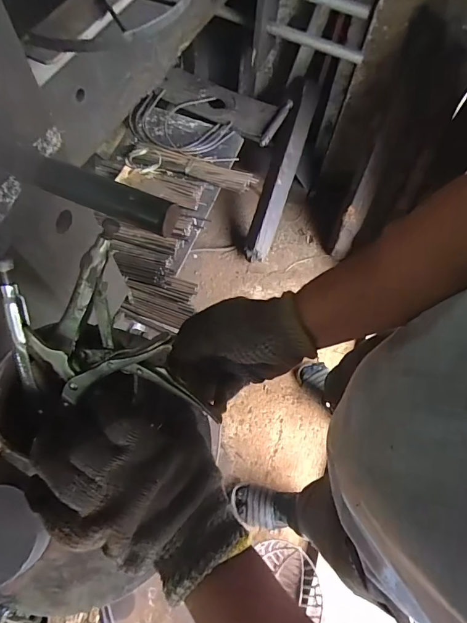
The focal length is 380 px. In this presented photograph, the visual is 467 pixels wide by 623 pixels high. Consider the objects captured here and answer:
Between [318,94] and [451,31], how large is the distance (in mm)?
378

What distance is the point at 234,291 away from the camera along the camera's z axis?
4.509ft

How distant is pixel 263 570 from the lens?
0.925ft

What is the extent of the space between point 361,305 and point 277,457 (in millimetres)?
947

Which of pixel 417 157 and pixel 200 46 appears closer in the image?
pixel 200 46

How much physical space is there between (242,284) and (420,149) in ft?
2.34

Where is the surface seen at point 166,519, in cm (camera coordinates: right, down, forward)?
(-4.7, 14.7, 27.2)

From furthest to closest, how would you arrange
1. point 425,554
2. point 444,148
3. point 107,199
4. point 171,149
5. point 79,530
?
point 444,148
point 171,149
point 107,199
point 79,530
point 425,554

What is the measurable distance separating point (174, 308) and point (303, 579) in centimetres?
79.8

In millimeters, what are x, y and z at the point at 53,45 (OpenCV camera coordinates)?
(-182, -269, 389)

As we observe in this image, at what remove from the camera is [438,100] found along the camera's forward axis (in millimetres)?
1152

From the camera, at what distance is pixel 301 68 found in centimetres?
128.3

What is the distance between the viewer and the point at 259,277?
1.40 meters

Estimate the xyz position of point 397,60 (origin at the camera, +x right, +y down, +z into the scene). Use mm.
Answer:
(456, -698, 1068)

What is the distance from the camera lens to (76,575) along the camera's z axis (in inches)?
12.59

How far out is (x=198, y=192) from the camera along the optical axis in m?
1.01

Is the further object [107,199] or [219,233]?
[219,233]

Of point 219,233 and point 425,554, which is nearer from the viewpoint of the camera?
point 425,554

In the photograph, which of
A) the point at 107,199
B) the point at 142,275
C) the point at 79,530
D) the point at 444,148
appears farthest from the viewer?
the point at 444,148

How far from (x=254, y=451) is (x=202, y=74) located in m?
1.15

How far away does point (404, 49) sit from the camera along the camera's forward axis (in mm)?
1037

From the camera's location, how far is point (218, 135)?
3.649 feet

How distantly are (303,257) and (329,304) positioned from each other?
1123 millimetres
